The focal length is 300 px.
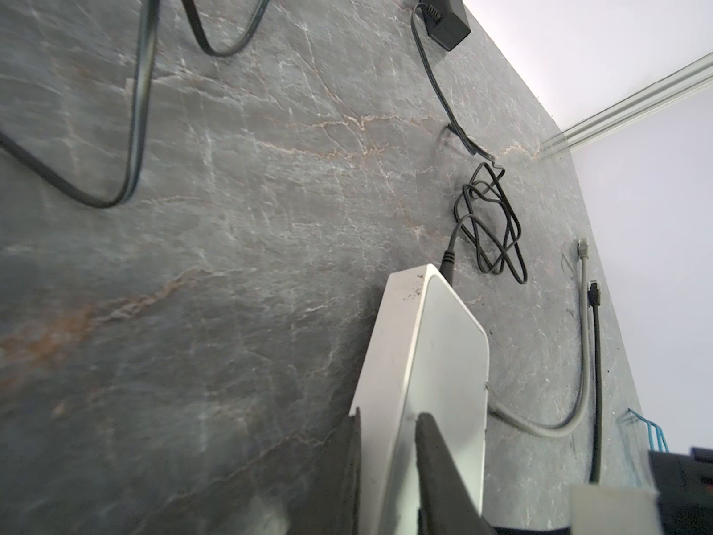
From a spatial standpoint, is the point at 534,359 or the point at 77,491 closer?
the point at 77,491

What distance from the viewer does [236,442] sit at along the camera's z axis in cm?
9.8

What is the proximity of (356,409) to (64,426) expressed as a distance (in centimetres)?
7.3

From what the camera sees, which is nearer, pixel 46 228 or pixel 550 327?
pixel 46 228

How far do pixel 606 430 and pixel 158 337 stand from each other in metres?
0.44

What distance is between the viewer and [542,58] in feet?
1.51

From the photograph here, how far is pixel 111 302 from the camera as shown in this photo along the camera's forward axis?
0.09 m

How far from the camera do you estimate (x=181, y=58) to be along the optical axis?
0.382ft

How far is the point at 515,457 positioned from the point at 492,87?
0.36m

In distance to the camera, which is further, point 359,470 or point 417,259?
point 417,259

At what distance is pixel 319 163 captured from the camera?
146mm

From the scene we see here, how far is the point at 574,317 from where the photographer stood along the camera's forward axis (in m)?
0.34

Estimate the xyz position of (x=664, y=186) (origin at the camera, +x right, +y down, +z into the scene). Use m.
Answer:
(0.585, -0.143, 0.518)

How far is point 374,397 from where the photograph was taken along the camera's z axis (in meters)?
0.10

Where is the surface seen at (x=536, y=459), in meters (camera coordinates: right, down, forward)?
(0.130, 0.129, 0.207)

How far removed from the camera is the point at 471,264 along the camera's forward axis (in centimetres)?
21.4

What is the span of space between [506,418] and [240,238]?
193mm

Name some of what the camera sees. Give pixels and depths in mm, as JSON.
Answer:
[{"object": "black power lead", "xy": [449, 259], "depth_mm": 184}, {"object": "loose coil", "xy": [491, 222], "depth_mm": 252}]
